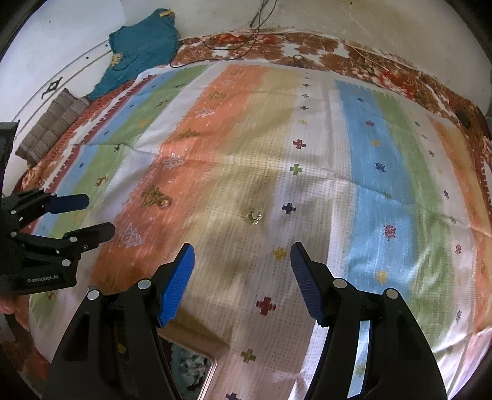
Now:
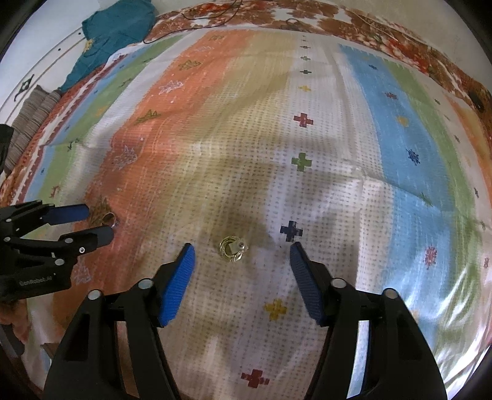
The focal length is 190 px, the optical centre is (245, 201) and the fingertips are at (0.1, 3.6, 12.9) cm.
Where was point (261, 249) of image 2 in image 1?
[270, 217]
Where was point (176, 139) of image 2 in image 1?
[215, 152]
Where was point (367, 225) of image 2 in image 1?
[337, 207]
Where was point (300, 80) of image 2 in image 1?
[300, 114]
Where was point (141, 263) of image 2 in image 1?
[189, 229]
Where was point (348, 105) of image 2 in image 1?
[332, 133]
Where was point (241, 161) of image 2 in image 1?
[259, 168]
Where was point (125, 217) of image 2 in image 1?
[176, 200]
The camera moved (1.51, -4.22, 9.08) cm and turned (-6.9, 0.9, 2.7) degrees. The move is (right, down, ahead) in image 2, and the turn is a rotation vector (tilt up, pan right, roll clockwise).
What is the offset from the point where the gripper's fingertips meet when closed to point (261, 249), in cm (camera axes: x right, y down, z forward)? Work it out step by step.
In image 1: (270, 217)
Lens distortion: small
Without the rotation = (270, 217) rotated by (6.9, -0.9, -2.7) degrees = (267, 193)
Shift in y = 193 − 249 = -56 px
Pixels from centre = 193 − 201 = -8 px
Depth = (focal length × move down − pixels from centre × move ahead) / shift = (190 × (-4.22) − (-8) × 9.08) / (-56) = (-801.8 − (-72.64)) / (-56) = -729.16 / (-56) = 13.0 cm
Right of the camera = (x − centre x) × depth / focal length = (261 − 245) × 13.0 / 190 = 1.1 cm
Down from the camera = (y − centre y) × depth / focal length = (249 − 201) × 13.0 / 190 = 3.3 cm
Offset = (right, down, depth) − fingertips = (1.1, 3.3, 13.0) − (0.1, 3.6, 12.9) = (1.0, -0.3, 0.1) cm
Between the fingers? yes
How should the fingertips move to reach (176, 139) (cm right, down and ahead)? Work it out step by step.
In image 1: (215, 152)
Lens distortion: too large to triangulate
Estimated depth ≈ 17.9 cm
Right of the camera ≈ -7.1 cm
Down from the camera ≈ -6.4 cm
Offset = (right, down, depth) − fingertips = (-7.1, -6.4, 17.9) − (0.1, 3.6, 12.9) = (-7.2, -10.0, 5.0) cm
Between the fingers? no
